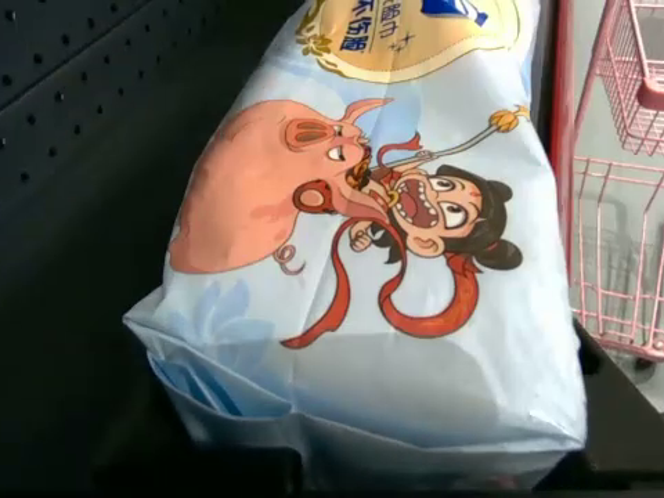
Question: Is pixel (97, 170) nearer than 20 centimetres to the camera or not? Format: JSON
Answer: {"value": false}

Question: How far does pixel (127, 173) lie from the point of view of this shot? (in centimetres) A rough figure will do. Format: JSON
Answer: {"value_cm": 29}

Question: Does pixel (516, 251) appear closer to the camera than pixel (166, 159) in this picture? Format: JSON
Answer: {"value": true}

